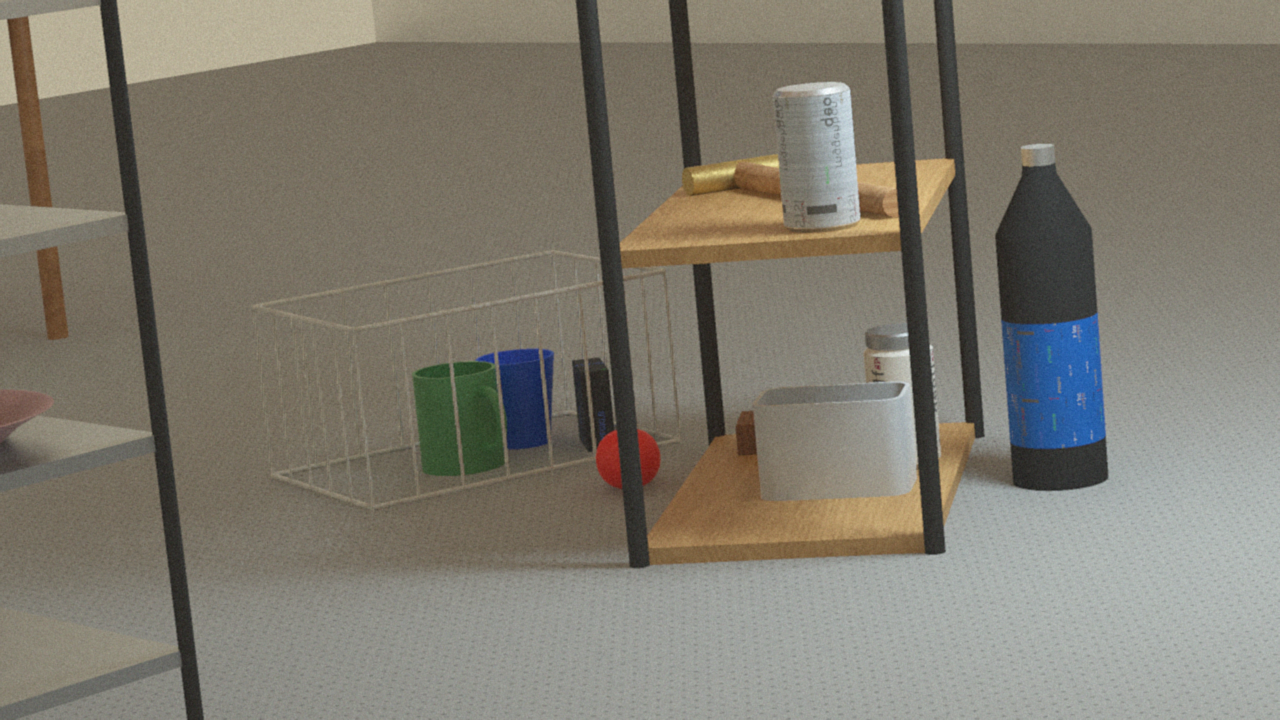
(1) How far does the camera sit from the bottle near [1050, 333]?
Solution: 299 cm
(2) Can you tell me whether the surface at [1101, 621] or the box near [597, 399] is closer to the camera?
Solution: The surface at [1101, 621]
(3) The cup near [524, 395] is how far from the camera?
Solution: 340 cm
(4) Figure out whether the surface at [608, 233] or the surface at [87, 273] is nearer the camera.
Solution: The surface at [608, 233]
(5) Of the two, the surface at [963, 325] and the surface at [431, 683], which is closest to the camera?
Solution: The surface at [431, 683]
